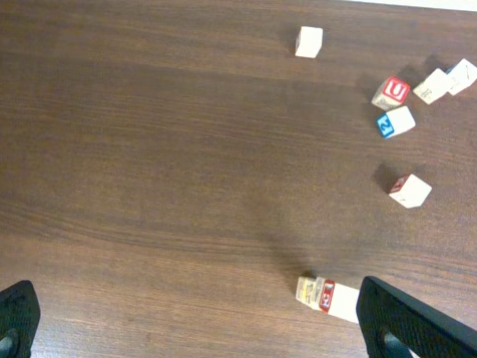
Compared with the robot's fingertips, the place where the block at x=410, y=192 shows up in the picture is higher.
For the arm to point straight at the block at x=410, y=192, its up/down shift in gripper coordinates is 0.124 metres down.
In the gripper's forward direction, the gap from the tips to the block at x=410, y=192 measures 0.299 metres.
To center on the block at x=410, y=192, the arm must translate right.
